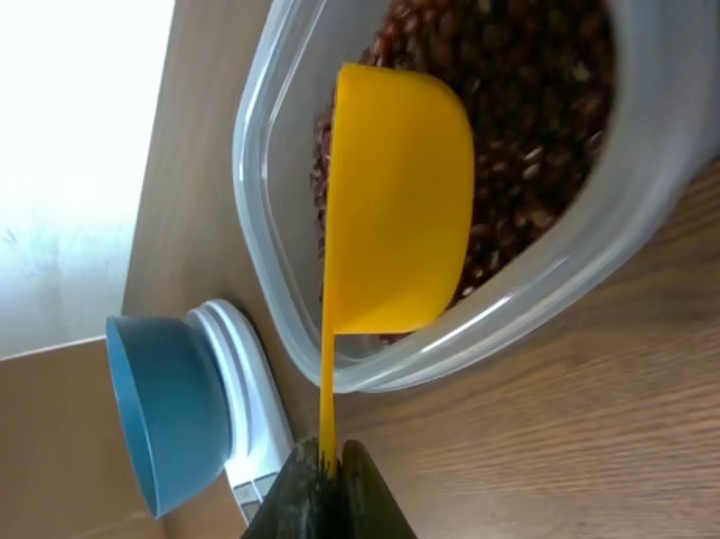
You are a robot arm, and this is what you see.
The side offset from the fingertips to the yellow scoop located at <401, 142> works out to 0.013 m right.
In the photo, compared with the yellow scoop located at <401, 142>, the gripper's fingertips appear lower.
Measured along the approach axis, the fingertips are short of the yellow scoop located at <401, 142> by 0.037 m.
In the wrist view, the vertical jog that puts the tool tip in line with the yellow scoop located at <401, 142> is 0.053 m up.
